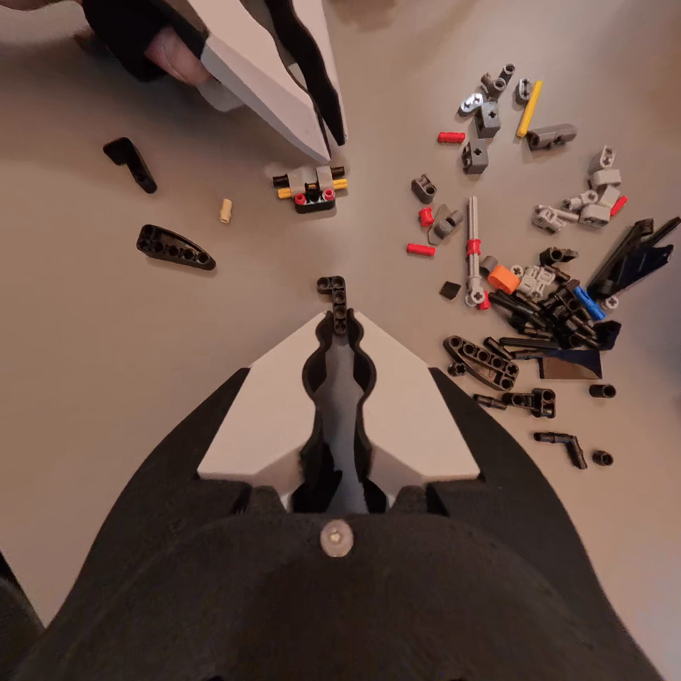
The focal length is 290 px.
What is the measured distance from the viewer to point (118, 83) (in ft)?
0.56

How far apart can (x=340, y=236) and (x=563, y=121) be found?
0.521 feet

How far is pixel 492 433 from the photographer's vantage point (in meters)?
0.07

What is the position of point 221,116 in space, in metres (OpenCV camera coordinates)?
(-0.071, -0.134, 0.171)

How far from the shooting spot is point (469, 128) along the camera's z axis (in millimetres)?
175

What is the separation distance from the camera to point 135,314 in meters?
0.15

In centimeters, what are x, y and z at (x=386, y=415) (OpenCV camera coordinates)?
(1.3, 2.0, 7.8)

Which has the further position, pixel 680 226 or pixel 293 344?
pixel 680 226

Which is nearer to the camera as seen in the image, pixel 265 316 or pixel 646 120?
pixel 265 316

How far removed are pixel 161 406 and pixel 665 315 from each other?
28.1 centimetres

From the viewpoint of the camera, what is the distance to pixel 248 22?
11.0 centimetres

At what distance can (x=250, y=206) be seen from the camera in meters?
0.16

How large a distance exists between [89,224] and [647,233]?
315 millimetres

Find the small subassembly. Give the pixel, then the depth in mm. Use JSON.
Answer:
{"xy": [311, 188], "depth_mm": 160}

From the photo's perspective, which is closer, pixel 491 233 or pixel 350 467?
pixel 350 467

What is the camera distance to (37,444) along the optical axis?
0.14 m

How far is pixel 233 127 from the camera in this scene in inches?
6.69

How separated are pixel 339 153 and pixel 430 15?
116mm

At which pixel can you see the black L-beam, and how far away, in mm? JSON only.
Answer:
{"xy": [336, 300], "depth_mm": 151}
